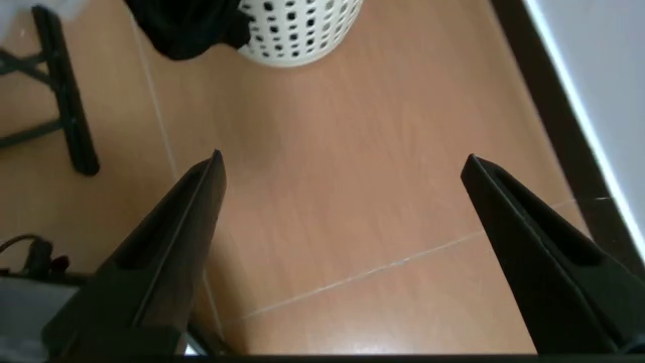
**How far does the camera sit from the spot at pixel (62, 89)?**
70.2 cm

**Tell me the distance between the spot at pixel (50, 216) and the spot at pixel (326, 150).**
60.4 cm

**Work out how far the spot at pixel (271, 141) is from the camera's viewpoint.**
71.7 cm

